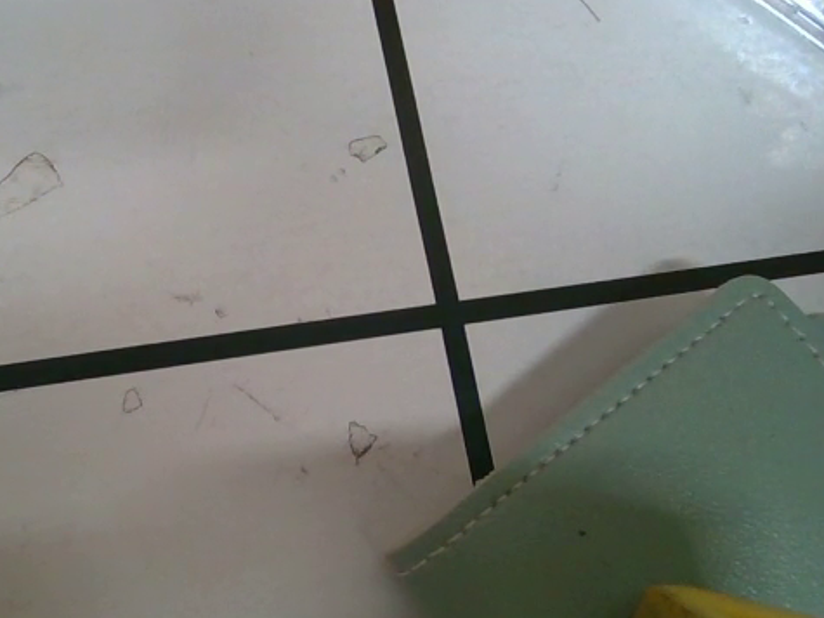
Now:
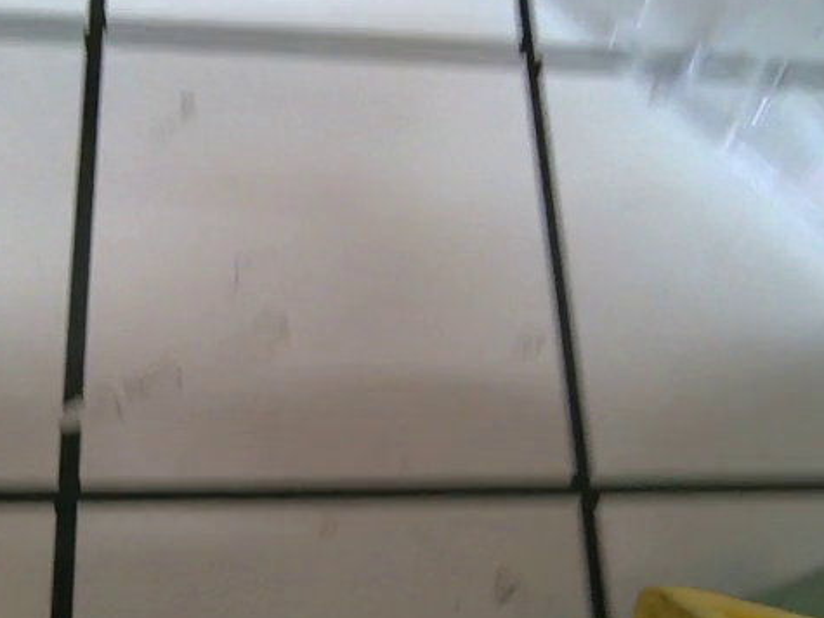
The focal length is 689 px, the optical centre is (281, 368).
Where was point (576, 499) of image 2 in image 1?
[437, 333]
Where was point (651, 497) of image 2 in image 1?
[531, 312]
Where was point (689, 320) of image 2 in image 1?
[560, 96]
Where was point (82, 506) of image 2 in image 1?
out of view
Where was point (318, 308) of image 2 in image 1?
[91, 140]
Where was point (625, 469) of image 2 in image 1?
[492, 289]
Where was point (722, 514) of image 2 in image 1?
[618, 321]
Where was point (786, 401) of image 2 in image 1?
[684, 178]
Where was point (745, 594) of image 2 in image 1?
[652, 409]
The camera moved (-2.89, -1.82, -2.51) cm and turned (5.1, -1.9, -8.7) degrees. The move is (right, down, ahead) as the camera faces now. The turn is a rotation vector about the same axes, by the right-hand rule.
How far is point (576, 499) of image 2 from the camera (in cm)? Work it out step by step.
Same point in image 1: (437, 333)
Lens distortion: small
Corrected for the turn = (437, 333) rotated by (-5.1, 1.9, 8.7) degrees = (460, 420)
Disparity in x = 460 - 576 = -116 px
Pixels from centre = 460 - 281 = 179 px
Depth = (focal length * move right - pixels from centre * move ahead) / disparity = (689 * (-2.89) - 179 * (-2.51)) / (-116) = (-1991.21 - (-449.29)) / (-116) = -1541.92 / (-116) = 13.3 cm
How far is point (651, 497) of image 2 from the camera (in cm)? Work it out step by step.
Same point in image 1: (531, 312)
Lens distortion: small
Corrected for the turn = (531, 312) rotated by (-5.1, 1.9, 8.7) degrees = (558, 414)
Disparity in x = 558 - 651 = -93 px
Pixels from centre = 558 - 281 = 277 px
Depth = (focal length * move right - pixels from centre * move ahead) / disparity = (689 * (-2.89) - 277 * (-2.51)) / (-93) = (-1991.21 - (-695.27)) / (-93) = -1295.94 / (-93) = 13.9 cm
